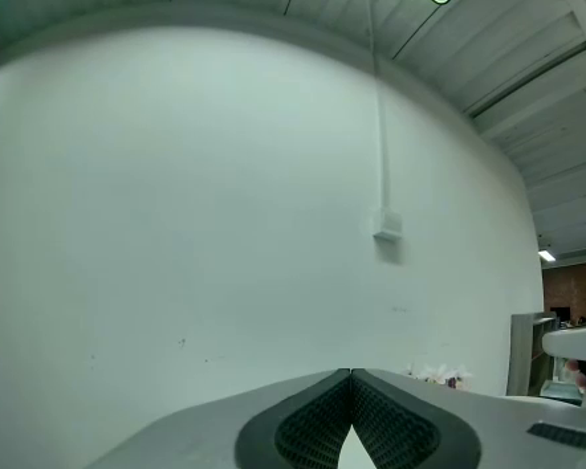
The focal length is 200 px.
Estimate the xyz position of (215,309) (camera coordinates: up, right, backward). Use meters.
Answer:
(-0.159, -0.178, -0.428)

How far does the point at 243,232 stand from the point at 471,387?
105.9 centimetres

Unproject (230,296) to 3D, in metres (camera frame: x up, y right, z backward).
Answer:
(-0.134, -0.146, -0.444)

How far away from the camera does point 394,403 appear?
54 mm

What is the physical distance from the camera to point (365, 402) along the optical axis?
0.071 metres

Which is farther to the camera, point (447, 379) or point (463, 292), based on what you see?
point (463, 292)

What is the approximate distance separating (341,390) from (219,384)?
430mm

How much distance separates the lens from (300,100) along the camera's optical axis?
0.684 metres

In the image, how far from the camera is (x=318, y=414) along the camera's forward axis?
2.60 inches

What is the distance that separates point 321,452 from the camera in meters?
0.059

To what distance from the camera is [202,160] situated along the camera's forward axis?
53.4 centimetres

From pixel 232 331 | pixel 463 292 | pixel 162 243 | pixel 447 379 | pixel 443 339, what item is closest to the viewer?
pixel 447 379

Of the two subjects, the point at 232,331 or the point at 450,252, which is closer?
the point at 232,331

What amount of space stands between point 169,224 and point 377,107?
894 millimetres

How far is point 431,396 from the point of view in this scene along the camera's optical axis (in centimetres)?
5.1

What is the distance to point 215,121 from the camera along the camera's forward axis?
0.581 meters

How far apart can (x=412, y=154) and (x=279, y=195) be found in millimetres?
625

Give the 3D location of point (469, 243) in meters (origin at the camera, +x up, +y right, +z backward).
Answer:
(-0.007, 0.795, -0.689)

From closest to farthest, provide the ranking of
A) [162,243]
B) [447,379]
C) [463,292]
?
[447,379] → [162,243] → [463,292]

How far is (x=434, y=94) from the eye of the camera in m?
1.055

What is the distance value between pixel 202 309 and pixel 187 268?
97 millimetres

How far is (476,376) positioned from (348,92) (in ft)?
4.519

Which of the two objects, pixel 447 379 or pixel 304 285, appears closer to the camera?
pixel 447 379
